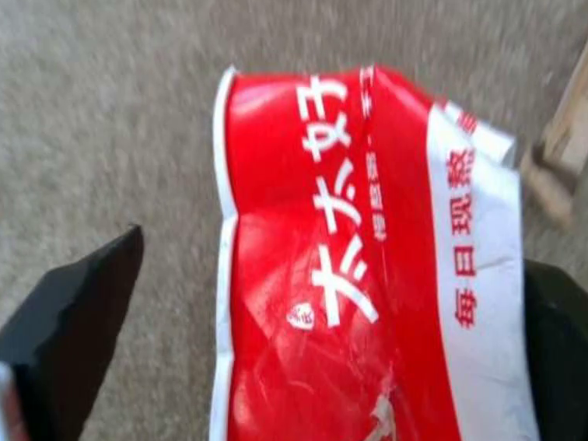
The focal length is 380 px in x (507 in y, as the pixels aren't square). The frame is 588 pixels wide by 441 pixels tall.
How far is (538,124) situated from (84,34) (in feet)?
0.649

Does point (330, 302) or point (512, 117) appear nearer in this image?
point (330, 302)

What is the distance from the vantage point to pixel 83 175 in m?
0.157

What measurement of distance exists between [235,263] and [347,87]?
5.2cm

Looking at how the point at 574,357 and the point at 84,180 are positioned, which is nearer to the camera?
the point at 574,357

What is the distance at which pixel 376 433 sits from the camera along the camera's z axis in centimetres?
9.9

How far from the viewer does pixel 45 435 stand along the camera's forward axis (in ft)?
0.232

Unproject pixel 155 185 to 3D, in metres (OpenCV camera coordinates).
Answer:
(-0.058, -0.011, 0.153)

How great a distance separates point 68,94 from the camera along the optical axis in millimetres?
167

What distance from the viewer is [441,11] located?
0.161m

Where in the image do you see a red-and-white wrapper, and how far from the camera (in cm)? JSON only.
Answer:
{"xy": [359, 290], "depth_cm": 10.6}

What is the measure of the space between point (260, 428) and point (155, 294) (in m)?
0.064

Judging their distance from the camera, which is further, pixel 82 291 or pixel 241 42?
pixel 241 42

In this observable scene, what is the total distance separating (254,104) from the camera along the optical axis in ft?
0.390

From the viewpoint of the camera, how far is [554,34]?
15.3 cm

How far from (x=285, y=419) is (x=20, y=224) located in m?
0.135

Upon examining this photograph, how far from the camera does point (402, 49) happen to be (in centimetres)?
15.8

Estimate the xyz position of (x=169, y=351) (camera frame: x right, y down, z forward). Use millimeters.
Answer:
(-47, 37, 136)
